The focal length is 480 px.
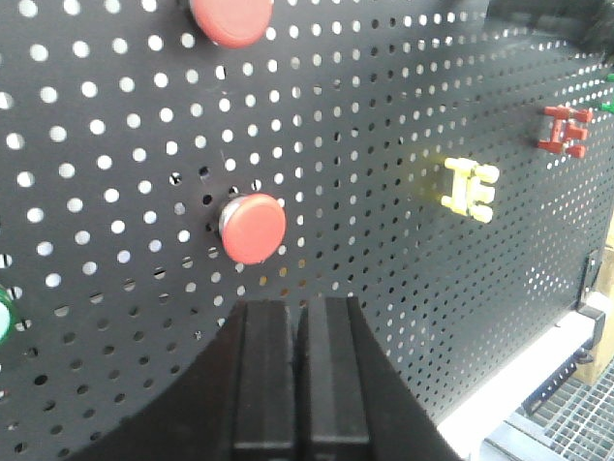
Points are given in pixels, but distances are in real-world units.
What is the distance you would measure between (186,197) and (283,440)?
194 millimetres

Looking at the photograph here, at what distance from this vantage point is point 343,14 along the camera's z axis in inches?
10.97

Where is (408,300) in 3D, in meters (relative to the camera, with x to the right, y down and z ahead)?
(0.089, 0.062, 0.426)

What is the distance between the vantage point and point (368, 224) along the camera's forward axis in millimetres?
358

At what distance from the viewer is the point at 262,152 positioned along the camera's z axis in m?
0.272

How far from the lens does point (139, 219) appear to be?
236 mm

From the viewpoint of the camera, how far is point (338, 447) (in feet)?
0.234

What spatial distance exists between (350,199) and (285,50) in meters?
0.116

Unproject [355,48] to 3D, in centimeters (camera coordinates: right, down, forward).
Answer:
(3.0, -11.3, 29.4)

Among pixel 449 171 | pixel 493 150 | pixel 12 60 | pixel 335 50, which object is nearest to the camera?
pixel 12 60

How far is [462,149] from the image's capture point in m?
0.410

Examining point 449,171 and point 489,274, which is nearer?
point 449,171

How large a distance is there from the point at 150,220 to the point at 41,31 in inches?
3.76

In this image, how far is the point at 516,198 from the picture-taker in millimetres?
504

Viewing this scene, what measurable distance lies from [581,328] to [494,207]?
34.1 centimetres

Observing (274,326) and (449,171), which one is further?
(449,171)

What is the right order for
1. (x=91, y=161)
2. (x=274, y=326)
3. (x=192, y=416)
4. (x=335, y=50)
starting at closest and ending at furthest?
1. (x=192, y=416)
2. (x=274, y=326)
3. (x=91, y=161)
4. (x=335, y=50)

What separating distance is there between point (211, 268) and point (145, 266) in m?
0.040

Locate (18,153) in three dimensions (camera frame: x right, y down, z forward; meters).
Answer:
(-0.117, -0.031, 0.192)

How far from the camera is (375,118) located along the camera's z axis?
325 millimetres

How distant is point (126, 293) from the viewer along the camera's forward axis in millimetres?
243

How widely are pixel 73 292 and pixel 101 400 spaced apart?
67 millimetres

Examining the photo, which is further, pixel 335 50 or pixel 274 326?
pixel 335 50
